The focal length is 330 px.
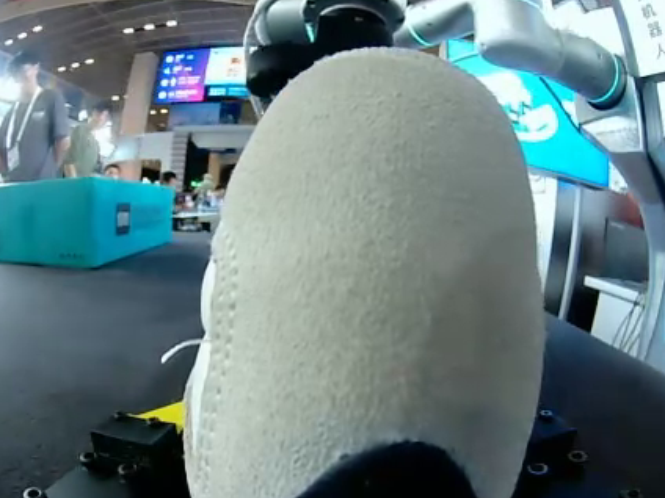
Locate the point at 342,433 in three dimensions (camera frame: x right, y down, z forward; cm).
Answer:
(0.1, 2.7, 4.4)

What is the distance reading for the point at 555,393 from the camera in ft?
0.563

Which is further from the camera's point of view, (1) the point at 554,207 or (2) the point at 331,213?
(1) the point at 554,207

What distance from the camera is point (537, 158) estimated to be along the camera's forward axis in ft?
4.675

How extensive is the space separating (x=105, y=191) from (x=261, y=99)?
1.128 feet

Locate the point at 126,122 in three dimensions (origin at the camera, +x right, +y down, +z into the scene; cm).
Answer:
(-398.3, -252.0, 521.8)

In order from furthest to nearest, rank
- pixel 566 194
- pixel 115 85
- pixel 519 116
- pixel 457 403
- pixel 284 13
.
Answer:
pixel 115 85, pixel 566 194, pixel 519 116, pixel 284 13, pixel 457 403

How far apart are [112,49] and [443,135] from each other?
7.573 meters

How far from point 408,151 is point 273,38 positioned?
0.808ft

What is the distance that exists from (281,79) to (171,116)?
6457mm

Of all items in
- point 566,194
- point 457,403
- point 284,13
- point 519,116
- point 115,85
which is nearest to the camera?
point 457,403

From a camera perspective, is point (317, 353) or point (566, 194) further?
point (566, 194)

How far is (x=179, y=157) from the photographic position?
5.067 m

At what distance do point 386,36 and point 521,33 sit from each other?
0.977ft

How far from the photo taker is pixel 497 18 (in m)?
0.358

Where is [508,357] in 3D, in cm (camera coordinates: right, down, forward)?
(3.0, 1.8, 4.8)

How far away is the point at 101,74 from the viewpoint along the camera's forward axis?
186.98 inches

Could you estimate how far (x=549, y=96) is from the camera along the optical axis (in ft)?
4.511

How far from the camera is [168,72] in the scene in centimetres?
539.5

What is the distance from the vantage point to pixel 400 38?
0.452m

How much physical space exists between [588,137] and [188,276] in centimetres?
76.7

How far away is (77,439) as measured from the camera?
97 mm

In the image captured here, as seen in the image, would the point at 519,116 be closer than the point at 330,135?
No
